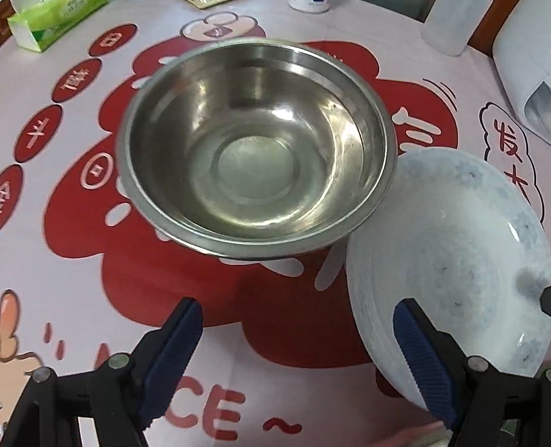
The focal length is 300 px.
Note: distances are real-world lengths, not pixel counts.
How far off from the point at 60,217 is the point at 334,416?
8.66 inches

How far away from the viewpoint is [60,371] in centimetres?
13.3

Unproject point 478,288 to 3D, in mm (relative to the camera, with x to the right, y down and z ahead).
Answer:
(142, 46, 169)

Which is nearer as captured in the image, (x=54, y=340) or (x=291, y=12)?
(x=54, y=340)

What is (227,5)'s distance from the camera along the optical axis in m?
0.279

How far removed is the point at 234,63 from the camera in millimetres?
176

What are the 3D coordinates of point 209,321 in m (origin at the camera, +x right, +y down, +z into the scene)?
(-0.037, 0.055, 0.157)

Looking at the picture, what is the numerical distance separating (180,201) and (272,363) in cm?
10.4

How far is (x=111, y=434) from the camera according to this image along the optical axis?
0.047 metres

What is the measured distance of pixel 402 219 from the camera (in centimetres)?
17.7

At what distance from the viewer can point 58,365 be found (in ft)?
0.440

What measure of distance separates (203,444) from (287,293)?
0.104 m

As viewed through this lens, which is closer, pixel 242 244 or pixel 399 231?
pixel 242 244

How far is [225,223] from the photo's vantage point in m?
0.176

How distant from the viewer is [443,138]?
22.4cm

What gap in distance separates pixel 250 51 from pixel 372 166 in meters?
0.113

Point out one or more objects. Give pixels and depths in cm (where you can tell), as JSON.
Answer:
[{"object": "squeeze bottle", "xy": [459, 10], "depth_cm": 22.4}, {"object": "tissue box", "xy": [60, 7]}, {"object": "steel bowl", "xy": [257, 149], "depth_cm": 19.7}]

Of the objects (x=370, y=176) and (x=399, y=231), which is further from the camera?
(x=399, y=231)
